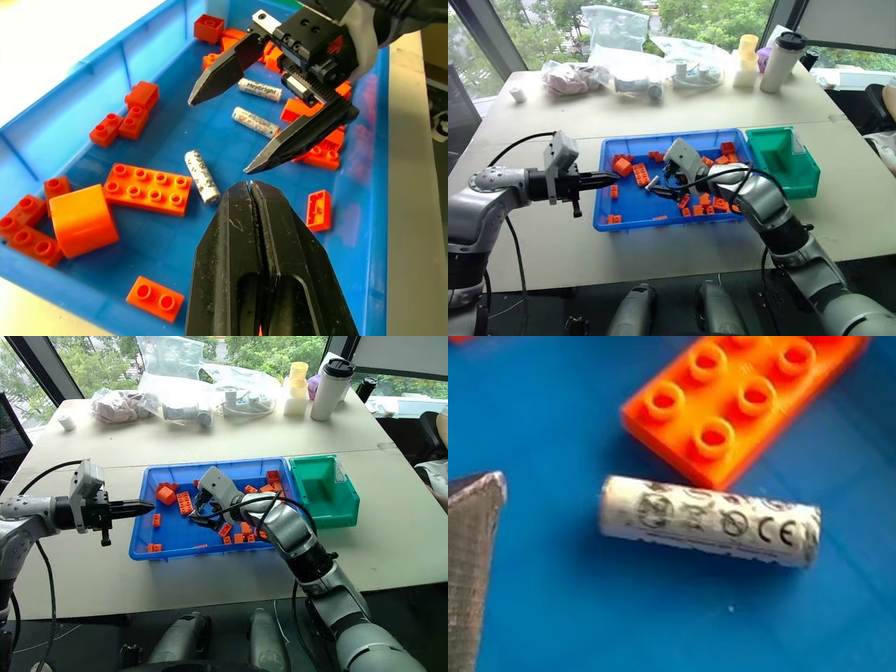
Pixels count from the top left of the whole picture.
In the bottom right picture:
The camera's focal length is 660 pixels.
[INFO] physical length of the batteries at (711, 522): 5.0 centimetres
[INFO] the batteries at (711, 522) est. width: 1.4 centimetres
